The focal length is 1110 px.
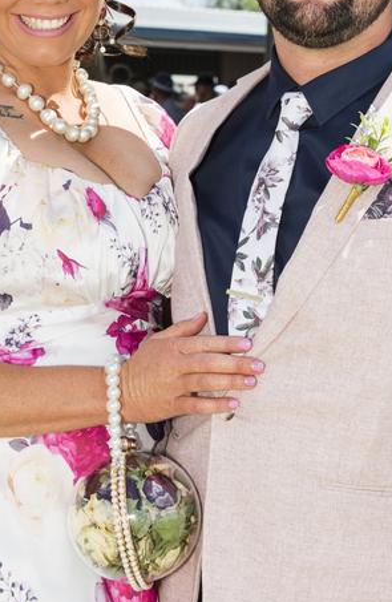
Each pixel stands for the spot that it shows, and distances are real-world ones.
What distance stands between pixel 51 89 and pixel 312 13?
558mm

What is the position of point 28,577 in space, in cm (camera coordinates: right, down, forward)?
(-29, 48, 194)

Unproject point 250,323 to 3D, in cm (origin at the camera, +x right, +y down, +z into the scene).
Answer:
(9, 4, 184)

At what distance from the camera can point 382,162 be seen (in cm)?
169

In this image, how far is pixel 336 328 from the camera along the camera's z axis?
1723 mm

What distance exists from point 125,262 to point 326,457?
53cm

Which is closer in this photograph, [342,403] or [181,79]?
[342,403]

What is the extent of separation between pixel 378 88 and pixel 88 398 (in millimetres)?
736

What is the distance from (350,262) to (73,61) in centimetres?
83

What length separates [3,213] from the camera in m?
1.93

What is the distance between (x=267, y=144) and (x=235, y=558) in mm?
737

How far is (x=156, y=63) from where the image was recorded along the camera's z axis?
2299 centimetres

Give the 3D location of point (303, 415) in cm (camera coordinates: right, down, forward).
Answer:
(17, 18, 176)

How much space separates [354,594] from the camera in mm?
1759

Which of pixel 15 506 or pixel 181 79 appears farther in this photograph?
pixel 181 79

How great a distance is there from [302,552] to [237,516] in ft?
0.43

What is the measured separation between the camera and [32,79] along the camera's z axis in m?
2.13

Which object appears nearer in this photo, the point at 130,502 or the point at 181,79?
the point at 130,502

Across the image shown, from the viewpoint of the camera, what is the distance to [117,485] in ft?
6.07

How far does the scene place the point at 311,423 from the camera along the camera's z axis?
1751 mm

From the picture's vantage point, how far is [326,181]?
6.20 feet
